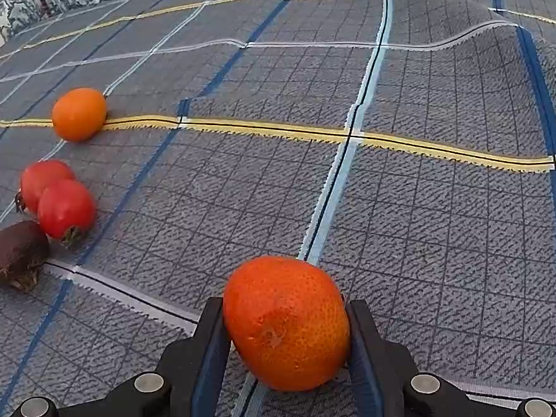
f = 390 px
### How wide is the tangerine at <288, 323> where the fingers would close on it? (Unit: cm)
3.1 cm

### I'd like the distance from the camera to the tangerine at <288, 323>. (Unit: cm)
9.4 cm

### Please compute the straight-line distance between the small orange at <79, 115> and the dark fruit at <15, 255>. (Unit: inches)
4.5 in

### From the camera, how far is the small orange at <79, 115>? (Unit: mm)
226 mm

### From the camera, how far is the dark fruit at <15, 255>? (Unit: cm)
14.8 cm

